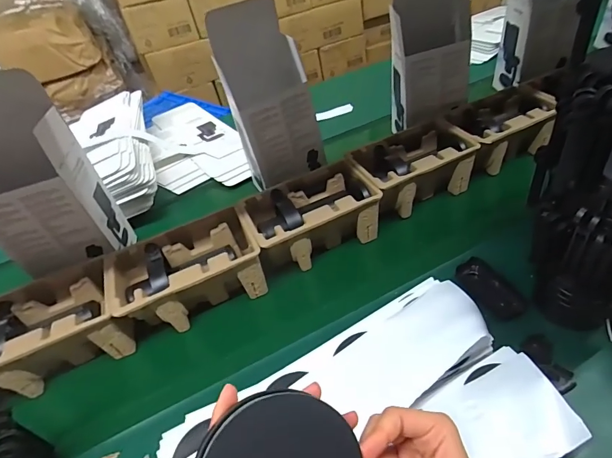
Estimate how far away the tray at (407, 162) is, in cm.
77.3
